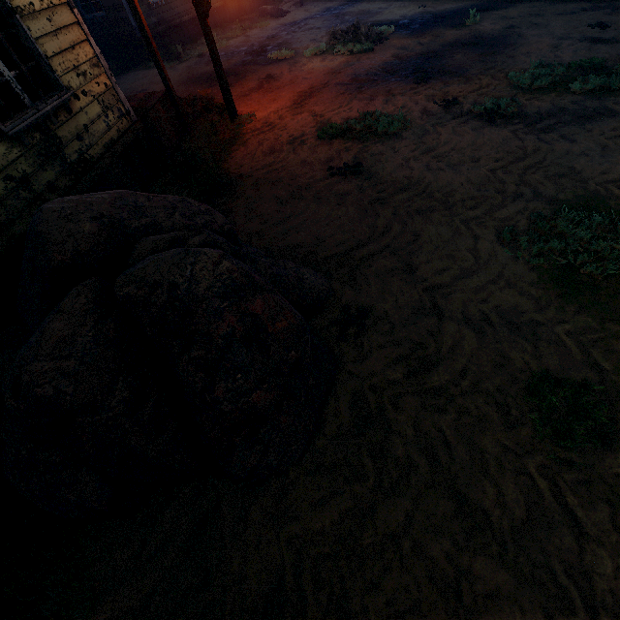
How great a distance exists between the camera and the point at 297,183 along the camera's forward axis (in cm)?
564

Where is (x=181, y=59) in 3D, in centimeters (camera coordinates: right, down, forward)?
(-574, -1119, 1385)

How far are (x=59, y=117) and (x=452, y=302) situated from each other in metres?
5.90

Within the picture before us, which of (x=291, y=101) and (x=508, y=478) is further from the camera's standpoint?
(x=291, y=101)

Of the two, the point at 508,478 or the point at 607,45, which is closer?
the point at 508,478

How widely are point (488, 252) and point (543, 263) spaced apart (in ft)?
1.90

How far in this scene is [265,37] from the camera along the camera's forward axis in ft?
46.3

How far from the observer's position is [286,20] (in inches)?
627

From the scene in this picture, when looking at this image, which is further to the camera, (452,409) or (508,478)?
(452,409)

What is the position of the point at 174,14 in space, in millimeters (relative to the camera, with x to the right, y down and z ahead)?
(-6447, -14119, 14789)

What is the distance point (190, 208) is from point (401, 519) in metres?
3.42

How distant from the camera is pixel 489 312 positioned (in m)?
3.30

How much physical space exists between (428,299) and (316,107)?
6.66 metres

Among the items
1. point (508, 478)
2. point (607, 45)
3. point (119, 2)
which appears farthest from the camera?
point (119, 2)

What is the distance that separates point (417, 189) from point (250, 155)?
375 cm

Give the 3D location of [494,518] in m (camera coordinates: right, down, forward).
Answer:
(1.33, 1.51, 2.24)

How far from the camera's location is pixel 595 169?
4.54 m

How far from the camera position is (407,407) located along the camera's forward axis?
283 centimetres

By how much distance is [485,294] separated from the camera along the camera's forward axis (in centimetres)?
347

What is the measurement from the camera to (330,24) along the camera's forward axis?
13594 mm

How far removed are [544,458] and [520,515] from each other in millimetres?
484

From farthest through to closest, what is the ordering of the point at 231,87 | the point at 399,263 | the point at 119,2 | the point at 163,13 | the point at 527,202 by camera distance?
the point at 163,13 > the point at 119,2 > the point at 231,87 > the point at 527,202 > the point at 399,263

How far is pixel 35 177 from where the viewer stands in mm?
4039
